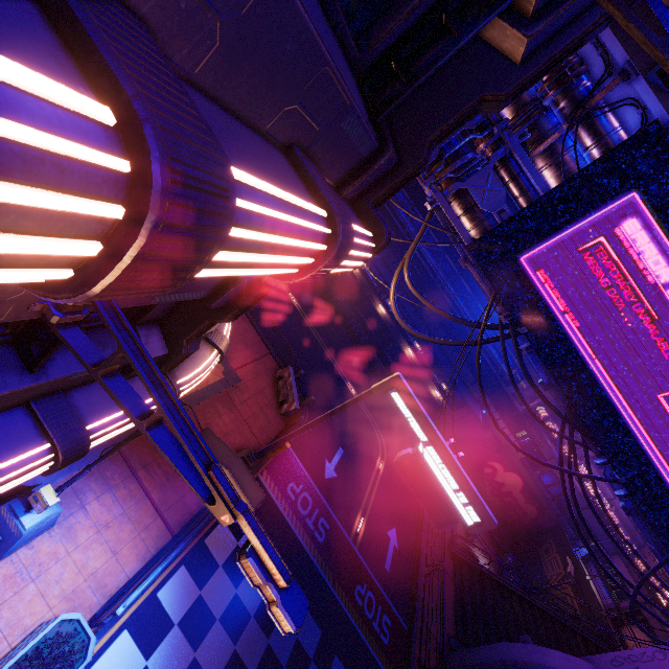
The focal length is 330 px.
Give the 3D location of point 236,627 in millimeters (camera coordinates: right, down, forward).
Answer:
(-2851, 8553, 9758)

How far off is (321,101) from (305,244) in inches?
42.8

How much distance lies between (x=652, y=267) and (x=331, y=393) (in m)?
17.2

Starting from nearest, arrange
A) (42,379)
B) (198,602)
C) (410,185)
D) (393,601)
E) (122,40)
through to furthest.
(122,40)
(42,379)
(198,602)
(393,601)
(410,185)

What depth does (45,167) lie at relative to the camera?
805 millimetres

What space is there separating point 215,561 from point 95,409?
25.7 ft

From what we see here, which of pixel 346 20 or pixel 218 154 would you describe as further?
pixel 346 20

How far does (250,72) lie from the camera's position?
1.88 meters

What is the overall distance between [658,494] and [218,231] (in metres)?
12.9

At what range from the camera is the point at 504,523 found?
3344cm

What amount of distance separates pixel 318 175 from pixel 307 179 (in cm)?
18

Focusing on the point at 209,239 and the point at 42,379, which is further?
the point at 42,379

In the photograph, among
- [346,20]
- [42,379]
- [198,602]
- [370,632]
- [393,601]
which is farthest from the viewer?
[393,601]

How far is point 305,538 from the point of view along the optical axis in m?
13.7

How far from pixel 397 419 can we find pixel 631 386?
21.8 meters

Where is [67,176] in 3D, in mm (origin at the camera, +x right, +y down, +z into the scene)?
(-682, -404, 854)

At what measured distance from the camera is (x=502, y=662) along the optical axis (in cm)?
1481

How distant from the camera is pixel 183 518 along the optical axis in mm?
9984

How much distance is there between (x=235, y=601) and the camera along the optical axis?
10125 millimetres

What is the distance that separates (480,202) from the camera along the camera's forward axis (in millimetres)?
9289

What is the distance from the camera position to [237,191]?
1.53 metres

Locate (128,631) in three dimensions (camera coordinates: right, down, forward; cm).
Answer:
(-482, 695, 781)

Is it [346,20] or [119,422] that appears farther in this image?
[119,422]
